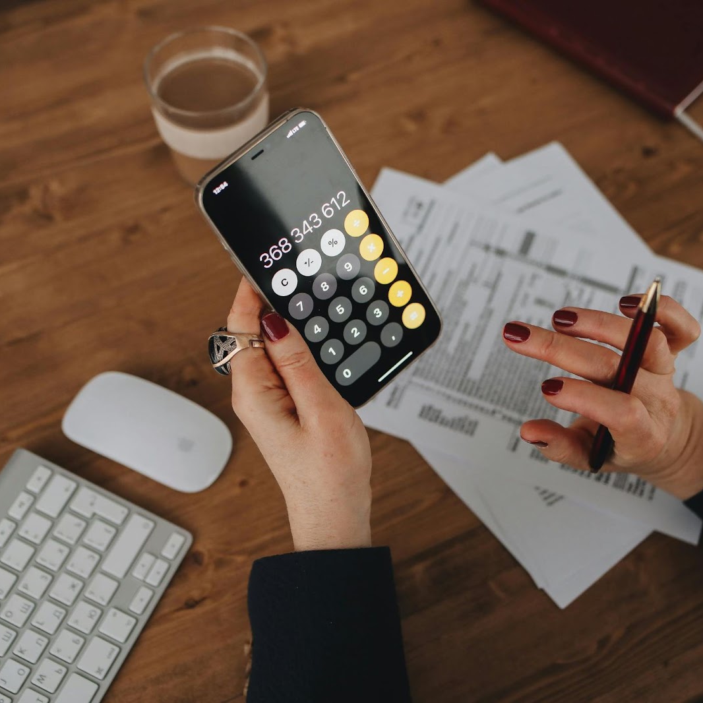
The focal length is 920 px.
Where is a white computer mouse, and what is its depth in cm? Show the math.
Location: (150, 430)
Edges: (74, 399), (225, 462)
Span in pixels = √((225 - 74)² + (462 - 399)²) = 164 px
Real span ≈ 10.2 cm
Distance = focal length × real span / span in pixels = 920 × 10.2 / 164 = 57.2 cm
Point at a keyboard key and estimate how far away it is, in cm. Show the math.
Location: (128, 546)
Edges: (109, 573), (146, 518)
Span in pixels = √((146 - 109)² + (573 - 518)²) = 66 px
Real span ≈ 4.0 cm
Distance = focal length × real span / span in pixels = 920 × 4.0 / 66 = 55.8 cm
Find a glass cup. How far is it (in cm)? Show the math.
Location: (207, 94)
Edges: (194, 183), (213, 26)
Span in pixels = √((213 - 194)² + (183 - 26)²) = 158 px
Real span ≈ 10.6 cm
Distance = focal length × real span / span in pixels = 920 × 10.6 / 158 = 61.7 cm
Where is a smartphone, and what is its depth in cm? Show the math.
Location: (322, 252)
Edges: (248, 142), (397, 372)
Span in pixels = √((397 - 248)² + (372 - 142)²) = 274 px
Real span ≈ 16.2 cm
Distance = focal length × real span / span in pixels = 920 × 16.2 / 274 = 54.4 cm
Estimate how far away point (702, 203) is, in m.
0.681
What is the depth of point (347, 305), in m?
0.556
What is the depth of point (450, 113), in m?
0.697
